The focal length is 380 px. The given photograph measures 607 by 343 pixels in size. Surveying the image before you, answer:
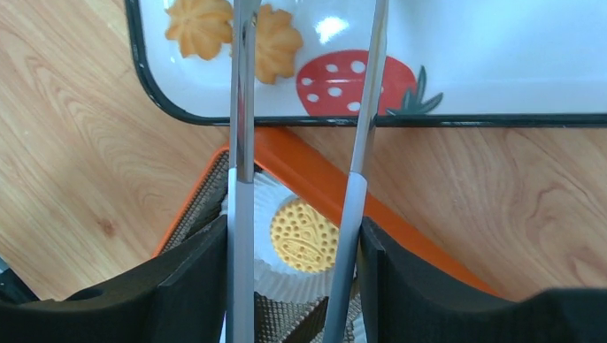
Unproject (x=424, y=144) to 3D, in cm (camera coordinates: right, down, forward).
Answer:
(6.9, -1.5, 21.7)

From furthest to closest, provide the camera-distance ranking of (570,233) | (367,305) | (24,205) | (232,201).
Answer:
(24,205) → (570,233) → (232,201) → (367,305)

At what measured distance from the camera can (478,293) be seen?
0.239 ft

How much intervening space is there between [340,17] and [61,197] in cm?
25.3

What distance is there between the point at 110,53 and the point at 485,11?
0.756 feet

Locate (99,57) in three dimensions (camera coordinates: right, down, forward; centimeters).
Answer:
(-13.8, -7.7, 25.8)

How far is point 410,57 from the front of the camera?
204mm

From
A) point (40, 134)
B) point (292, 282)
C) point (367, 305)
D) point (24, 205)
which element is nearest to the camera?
point (367, 305)

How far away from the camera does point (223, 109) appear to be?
23.4 cm

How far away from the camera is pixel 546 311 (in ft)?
0.106

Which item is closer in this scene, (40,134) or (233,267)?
(233,267)

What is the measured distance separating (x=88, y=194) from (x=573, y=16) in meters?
0.328

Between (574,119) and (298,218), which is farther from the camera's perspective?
(298,218)

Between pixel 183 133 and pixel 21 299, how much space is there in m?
0.239

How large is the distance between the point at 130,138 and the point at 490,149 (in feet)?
0.765

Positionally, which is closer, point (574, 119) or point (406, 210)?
point (574, 119)

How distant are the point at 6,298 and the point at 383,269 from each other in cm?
38.6

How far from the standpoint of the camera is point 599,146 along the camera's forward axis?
193mm

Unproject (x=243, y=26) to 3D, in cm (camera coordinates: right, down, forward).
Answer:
(-2.5, -6.1, 16.1)

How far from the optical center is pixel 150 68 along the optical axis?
235mm

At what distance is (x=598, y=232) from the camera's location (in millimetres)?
204

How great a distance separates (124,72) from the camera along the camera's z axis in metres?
0.257

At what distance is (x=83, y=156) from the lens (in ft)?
0.931
